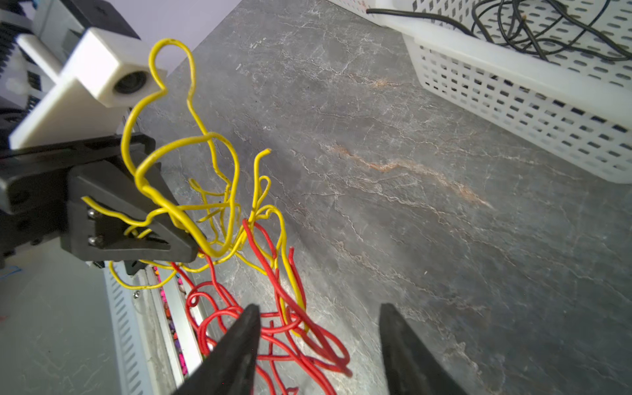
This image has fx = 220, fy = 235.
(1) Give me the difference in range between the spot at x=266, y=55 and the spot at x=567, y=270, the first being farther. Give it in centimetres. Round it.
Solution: 22
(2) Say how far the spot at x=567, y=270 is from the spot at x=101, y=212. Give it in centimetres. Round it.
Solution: 34
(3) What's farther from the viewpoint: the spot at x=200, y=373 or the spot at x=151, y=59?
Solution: spot at x=151, y=59
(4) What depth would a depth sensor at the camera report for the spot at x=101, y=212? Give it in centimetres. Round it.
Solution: 14
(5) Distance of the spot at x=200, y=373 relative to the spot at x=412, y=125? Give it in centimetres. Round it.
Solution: 27
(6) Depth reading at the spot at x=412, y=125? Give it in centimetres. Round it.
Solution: 25
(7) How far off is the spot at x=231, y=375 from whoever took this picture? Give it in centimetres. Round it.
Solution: 7
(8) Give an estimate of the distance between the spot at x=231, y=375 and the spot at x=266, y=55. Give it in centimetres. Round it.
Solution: 43
